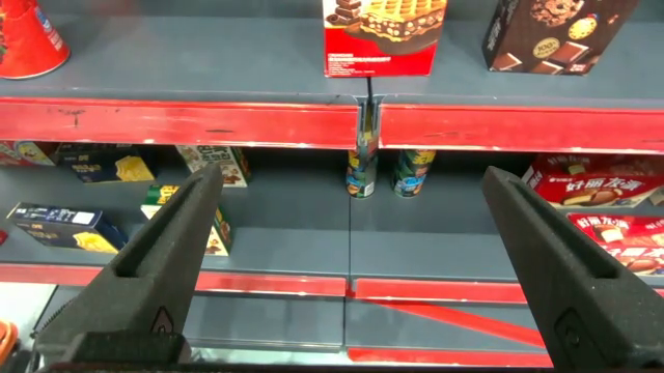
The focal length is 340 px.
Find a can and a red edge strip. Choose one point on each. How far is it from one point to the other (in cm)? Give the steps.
Can: at (416, 160), depth: about 66.5 cm
Red edge strip: at (63, 275), depth: about 67.6 cm
Difference across the image: about 73.3 cm
Depth difference = 67.6 - 66.5 = 1.1 cm
Distance = sqrt(difference across the image^2 + depth difference^2) = sqrt(73.3^2 + 1.1^2) = 73.3 cm
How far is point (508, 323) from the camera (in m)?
0.990
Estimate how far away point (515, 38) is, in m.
0.307
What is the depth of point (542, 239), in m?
0.092
